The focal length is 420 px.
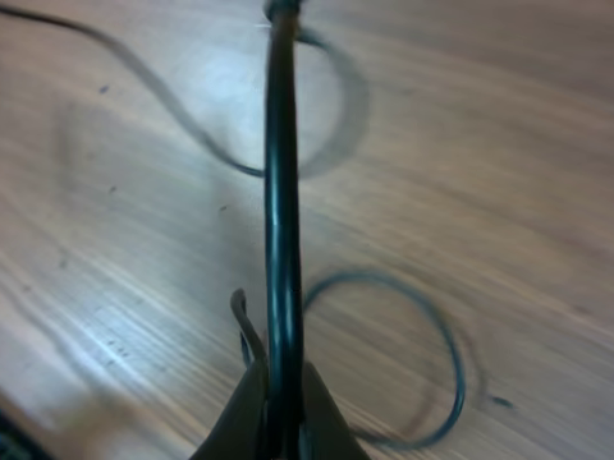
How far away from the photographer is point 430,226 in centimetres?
32.4

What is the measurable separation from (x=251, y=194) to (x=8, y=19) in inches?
15.24

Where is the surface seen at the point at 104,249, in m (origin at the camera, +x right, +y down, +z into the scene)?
(-0.206, 0.020, 0.410)

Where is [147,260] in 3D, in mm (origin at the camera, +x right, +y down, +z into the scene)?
(-155, 29, 394)

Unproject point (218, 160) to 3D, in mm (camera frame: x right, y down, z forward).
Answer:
(-82, -64, 378)

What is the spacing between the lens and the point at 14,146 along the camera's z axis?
0.45 metres

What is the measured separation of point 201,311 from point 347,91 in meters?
0.23

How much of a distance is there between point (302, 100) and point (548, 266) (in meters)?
0.23

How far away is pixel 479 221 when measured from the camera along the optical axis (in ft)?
1.03

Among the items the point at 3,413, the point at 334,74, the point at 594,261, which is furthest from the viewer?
the point at 3,413

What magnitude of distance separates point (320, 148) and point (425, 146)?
8.4 cm

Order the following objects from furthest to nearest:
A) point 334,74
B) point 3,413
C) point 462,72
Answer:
point 3,413 > point 334,74 > point 462,72

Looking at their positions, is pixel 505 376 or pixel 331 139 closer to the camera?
pixel 505 376

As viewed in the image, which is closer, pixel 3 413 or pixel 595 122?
pixel 595 122

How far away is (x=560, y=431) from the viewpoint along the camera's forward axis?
0.963ft

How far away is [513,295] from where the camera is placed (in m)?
0.31

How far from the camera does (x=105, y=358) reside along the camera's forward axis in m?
0.40

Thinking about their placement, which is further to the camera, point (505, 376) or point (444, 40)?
point (444, 40)

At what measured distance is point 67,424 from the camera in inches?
16.27

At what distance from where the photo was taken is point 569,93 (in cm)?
30.2

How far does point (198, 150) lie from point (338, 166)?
13.5 centimetres

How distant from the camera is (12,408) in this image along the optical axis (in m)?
0.44

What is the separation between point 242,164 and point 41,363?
1.013 ft
